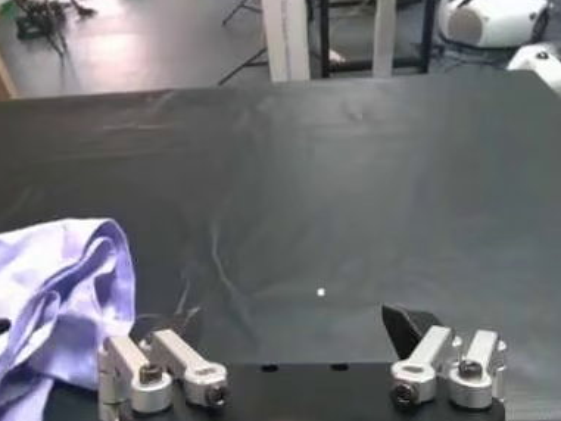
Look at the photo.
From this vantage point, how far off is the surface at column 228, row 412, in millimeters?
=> Its depth is about 139 mm.
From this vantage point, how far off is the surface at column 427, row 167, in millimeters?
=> Its depth is about 498 mm.
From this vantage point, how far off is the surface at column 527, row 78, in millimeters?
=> Its depth is about 636 mm.
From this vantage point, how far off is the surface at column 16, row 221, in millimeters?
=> Its depth is about 474 mm.
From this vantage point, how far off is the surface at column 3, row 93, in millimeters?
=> Its depth is about 1314 mm.
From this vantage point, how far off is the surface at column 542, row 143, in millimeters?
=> Its depth is about 517 mm.
